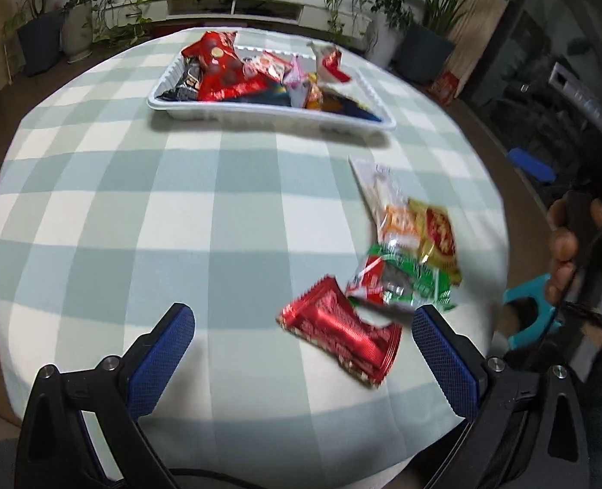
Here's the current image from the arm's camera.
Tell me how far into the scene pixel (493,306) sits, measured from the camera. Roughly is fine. 22 centimetres.
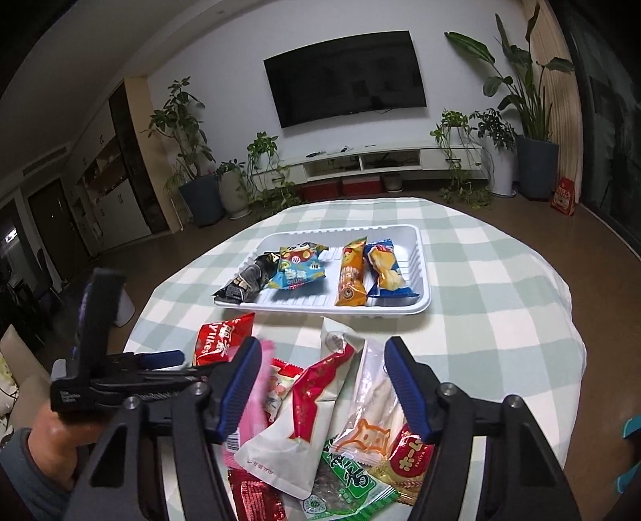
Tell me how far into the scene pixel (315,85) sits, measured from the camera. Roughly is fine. 186 centimetres.
